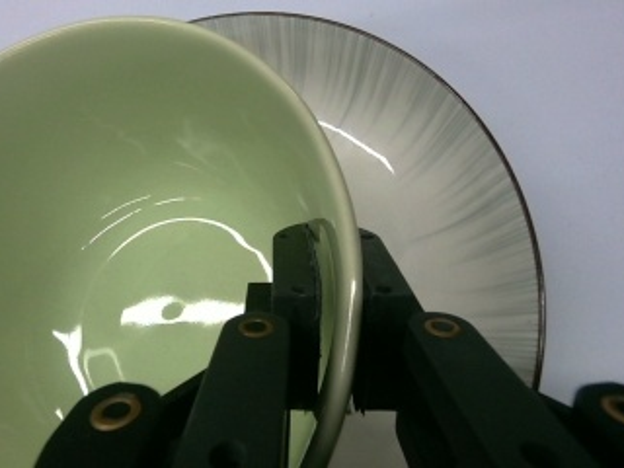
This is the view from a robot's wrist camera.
I want to know how far the point at (504, 184) is from the camera.
10.7 cm

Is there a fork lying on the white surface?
No, there isn't.

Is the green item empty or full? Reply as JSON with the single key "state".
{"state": "empty"}

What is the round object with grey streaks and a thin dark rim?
It is a plate.

